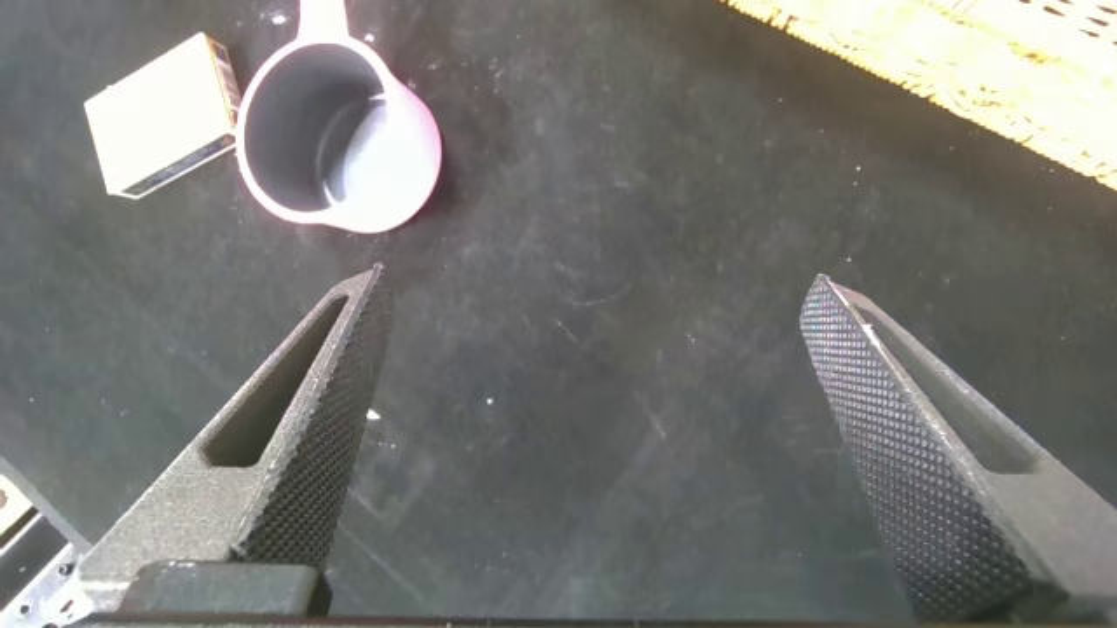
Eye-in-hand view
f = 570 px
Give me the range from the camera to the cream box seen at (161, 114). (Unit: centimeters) Around 33.2 centimeters.
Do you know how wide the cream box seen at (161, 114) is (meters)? About 0.066 meters across.
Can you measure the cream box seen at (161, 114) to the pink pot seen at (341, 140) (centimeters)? Looks like 11.5 centimeters.
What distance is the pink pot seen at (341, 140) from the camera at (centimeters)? It's about 31.9 centimeters away.
